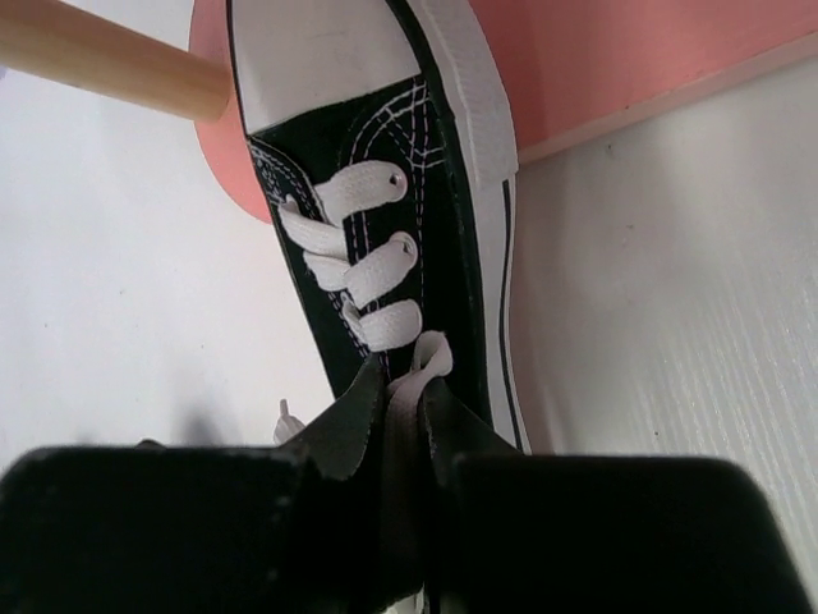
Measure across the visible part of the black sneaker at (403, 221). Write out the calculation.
Real span ≈ 7.1 cm
Opposite edges: (278, 234), (512, 210)
Apparent span = √((512 − 278)² + (234 − 210)²) = 235 px
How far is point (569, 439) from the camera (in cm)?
19.3
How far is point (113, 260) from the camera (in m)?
0.383
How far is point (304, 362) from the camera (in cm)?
27.0
